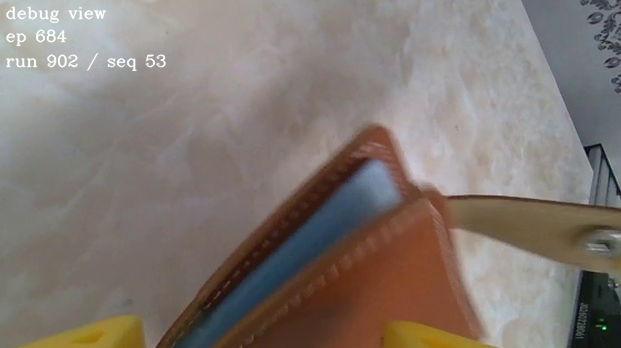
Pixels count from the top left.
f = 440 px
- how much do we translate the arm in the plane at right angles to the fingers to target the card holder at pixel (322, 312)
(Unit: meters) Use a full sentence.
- The sideways and vertical offset from the gripper's axis to the card holder at pixel (322, 312) is 0.012 m to the right and 0.008 m up.
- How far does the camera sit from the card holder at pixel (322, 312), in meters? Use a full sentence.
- The depth at the card holder at pixel (322, 312) is 0.090 m.
